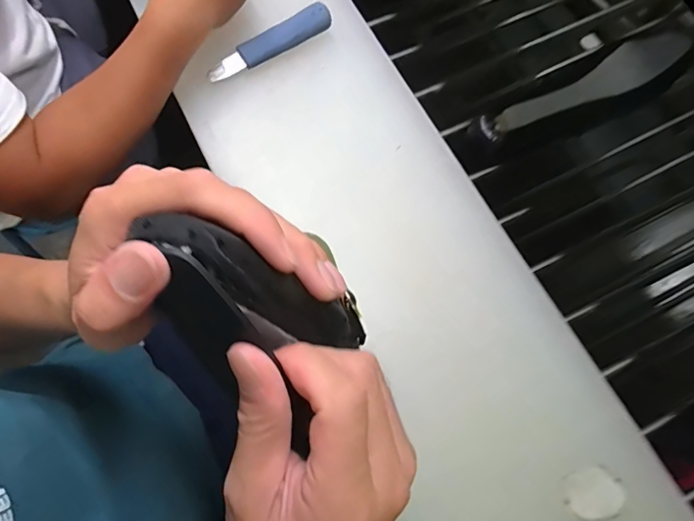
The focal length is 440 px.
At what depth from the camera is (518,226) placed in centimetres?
54.1

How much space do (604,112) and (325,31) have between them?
33.8 centimetres

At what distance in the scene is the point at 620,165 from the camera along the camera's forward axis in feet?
1.888

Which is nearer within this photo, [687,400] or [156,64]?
[156,64]

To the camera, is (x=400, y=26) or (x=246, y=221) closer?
(x=246, y=221)

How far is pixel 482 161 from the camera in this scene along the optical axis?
1.819 ft

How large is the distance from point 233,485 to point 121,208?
0.426ft

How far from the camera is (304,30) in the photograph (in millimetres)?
501

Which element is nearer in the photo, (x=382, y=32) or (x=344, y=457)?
(x=344, y=457)

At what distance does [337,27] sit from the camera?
0.527m

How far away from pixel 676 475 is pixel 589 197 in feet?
0.984

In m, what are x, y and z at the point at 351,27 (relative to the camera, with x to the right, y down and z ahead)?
(0.004, -0.282, 0.537)

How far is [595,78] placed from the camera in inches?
20.72

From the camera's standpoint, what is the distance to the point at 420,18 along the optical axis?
705 mm

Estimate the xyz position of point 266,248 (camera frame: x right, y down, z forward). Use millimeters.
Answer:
(-34, -5, 182)

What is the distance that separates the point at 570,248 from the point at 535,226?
4.4 centimetres

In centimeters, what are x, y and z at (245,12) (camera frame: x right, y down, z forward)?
(-11.5, -27.9, 48.7)

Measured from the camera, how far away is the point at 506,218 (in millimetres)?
541

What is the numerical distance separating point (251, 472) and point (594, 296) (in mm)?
453

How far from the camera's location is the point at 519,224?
0.542 meters

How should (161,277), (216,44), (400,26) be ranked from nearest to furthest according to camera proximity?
(161,277) < (216,44) < (400,26)

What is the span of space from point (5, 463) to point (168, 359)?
11.31 inches

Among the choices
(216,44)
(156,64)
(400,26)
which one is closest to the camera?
(156,64)
